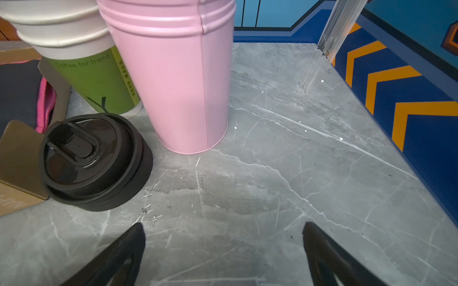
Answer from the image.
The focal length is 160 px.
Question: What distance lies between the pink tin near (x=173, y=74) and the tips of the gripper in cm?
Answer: 10.8 centimetres

